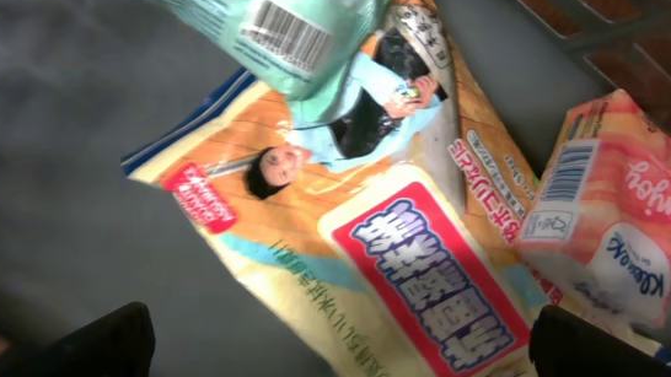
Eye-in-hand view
The spot at pixel <94, 243> appears at a camera distance of 178mm.
Looking through the camera, the spot at pixel <127, 124> is about 166mm away.
Measured from the camera, the spot at pixel <590, 108> is 158mm away.
In this image, the depth of the spot at pixel <506, 127> is roughly 171mm.
The spot at pixel <218, 59> lies at a distance from the spot at pixel <127, 124> of about 47mm.
